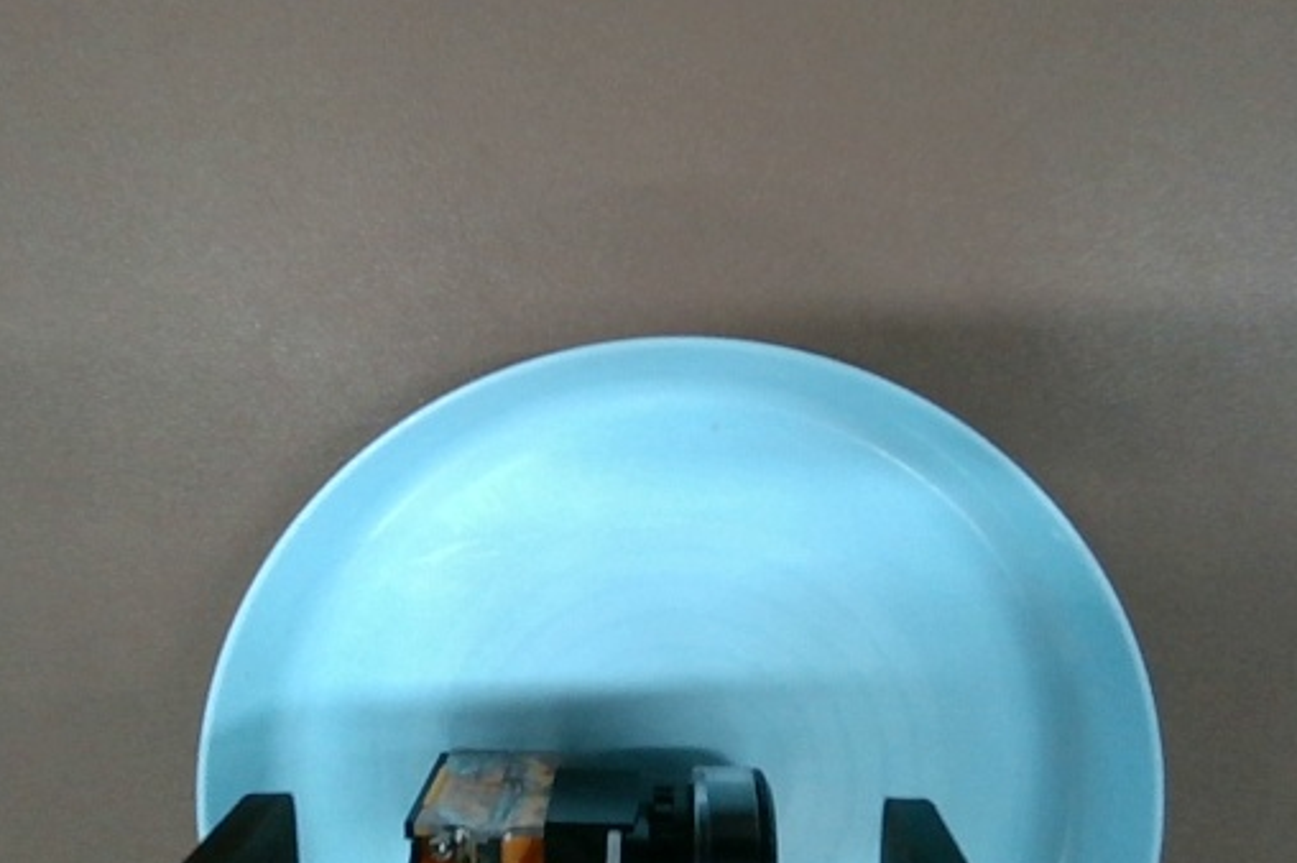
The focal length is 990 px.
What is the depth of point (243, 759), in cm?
19.3
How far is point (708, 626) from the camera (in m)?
0.20
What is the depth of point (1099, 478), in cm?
20.2
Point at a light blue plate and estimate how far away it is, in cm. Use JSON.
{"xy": [736, 550], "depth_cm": 19.5}
